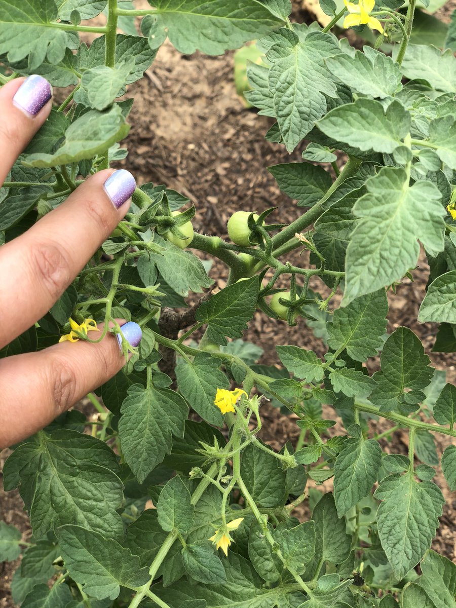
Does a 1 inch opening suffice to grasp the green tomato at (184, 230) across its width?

yes

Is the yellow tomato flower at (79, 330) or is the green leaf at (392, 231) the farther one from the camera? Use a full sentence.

Between the yellow tomato flower at (79, 330) and the green leaf at (392, 231), the one lying at greater depth is the yellow tomato flower.

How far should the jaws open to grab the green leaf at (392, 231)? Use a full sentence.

The true width of the green leaf at (392, 231) is 2.5 centimetres.

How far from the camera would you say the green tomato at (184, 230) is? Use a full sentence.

The green tomato at (184, 230) is at a depth of 28.1 centimetres.

